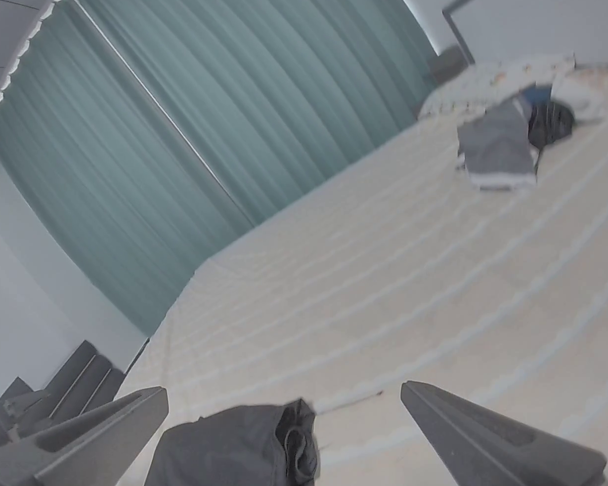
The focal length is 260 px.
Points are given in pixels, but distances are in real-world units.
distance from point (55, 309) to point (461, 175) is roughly 2695 mm
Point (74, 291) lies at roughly 1709 mm from the camera.
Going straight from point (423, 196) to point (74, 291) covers 2618 mm.
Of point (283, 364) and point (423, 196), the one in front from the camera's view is point (283, 364).
